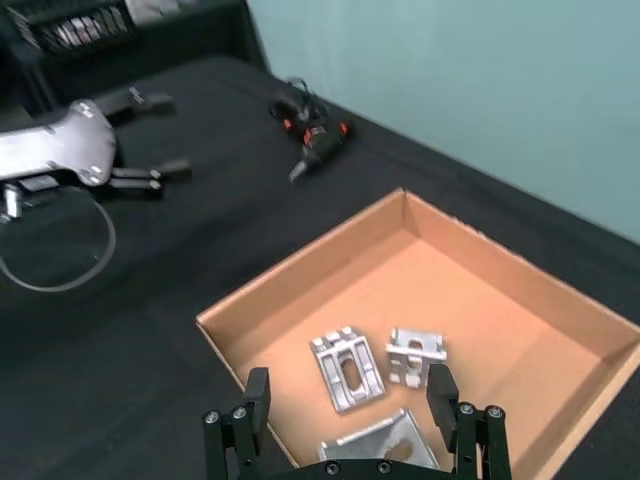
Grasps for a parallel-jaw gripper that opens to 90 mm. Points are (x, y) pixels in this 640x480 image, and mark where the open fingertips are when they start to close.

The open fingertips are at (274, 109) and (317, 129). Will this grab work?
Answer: No

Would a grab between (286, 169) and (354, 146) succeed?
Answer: No

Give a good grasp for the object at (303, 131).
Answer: [[272, 128], [341, 113]]

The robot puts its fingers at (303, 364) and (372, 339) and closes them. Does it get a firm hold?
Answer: Yes

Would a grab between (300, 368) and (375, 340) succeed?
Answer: Yes

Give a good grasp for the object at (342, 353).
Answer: [[303, 415], [379, 331]]

